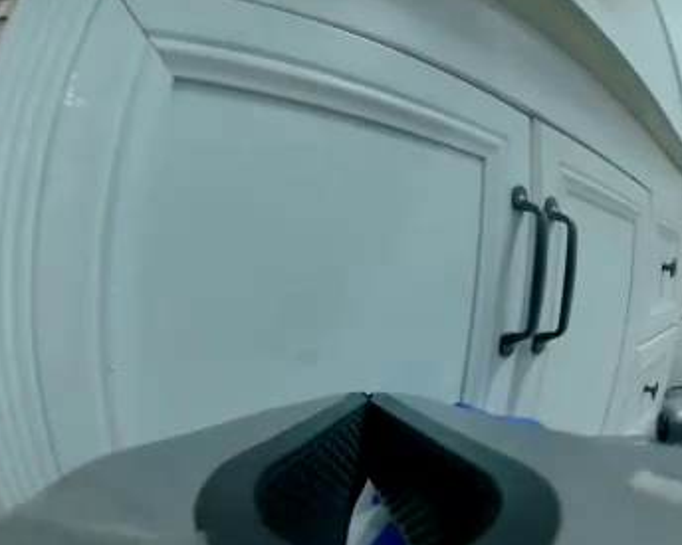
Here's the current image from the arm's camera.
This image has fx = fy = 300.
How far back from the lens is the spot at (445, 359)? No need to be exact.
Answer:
I'd estimate 19 cm.
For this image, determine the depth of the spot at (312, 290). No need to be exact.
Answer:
The camera is 15 cm from the spot at (312, 290).
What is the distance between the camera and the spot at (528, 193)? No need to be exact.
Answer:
Depth: 20 cm.
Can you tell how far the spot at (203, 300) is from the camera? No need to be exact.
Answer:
The camera is 13 cm from the spot at (203, 300).
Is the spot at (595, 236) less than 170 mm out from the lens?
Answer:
No
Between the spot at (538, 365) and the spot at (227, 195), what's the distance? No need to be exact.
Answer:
It's about 26 cm.
